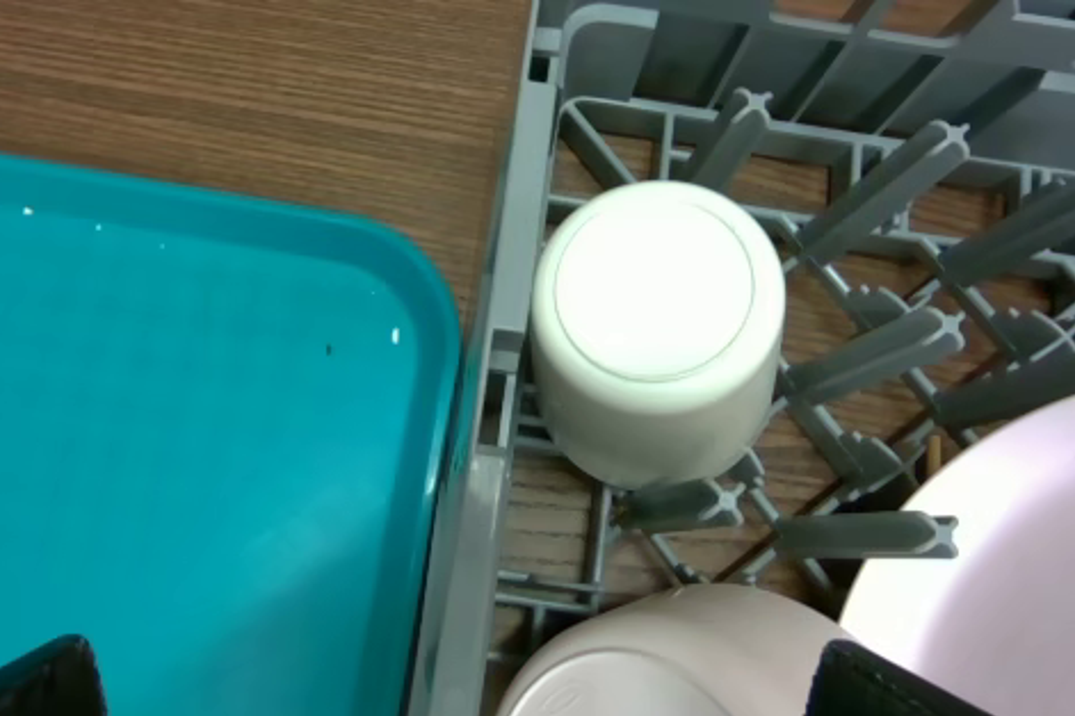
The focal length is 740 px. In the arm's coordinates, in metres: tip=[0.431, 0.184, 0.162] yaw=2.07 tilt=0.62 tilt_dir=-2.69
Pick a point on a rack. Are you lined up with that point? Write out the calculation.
Rack: pixel (491, 459)
Spot straight below the gripper: (442, 628)
Gap right in the picture ≈ 0.011 m
Gap up in the picture ≈ 0.036 m
Picture right, in the arm's axes = (cos(yaw), sin(yaw)) = (cos(2.07), sin(2.07)) = (-0.479, 0.878)
Picture up, in the arm's axes = (-sin(yaw), cos(yaw)) = (-0.878, -0.479)
Move = gap right · picture right + gap up · picture up = 0.011 · (-0.479, 0.878) + 0.036 · (-0.878, -0.479) = (-0.037, -0.008) m
New position = tip + move = (0.431, 0.184) + (-0.037, -0.008) = (0.394, 0.176) m
Distance to move = √((-0.037)² + (-0.008)²) = 0.038 m
Lined up (within 0.02 m)? 0.038 ≥ 0.02, so no
